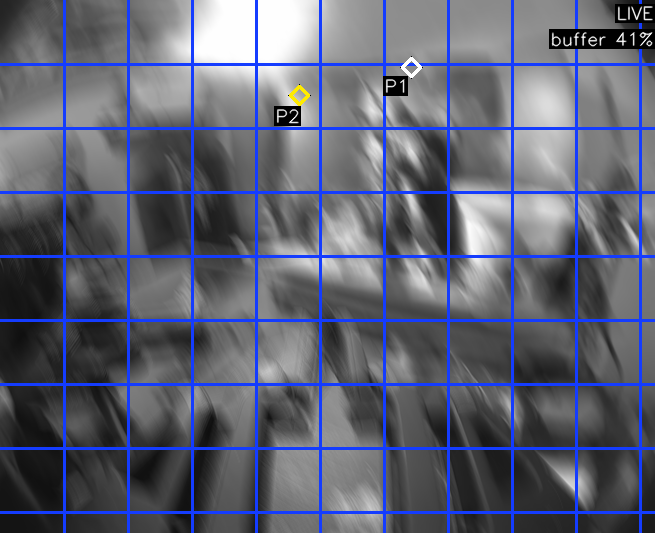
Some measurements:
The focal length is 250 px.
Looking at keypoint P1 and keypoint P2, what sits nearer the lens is keypoint P1.
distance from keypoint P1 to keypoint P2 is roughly 237 mm
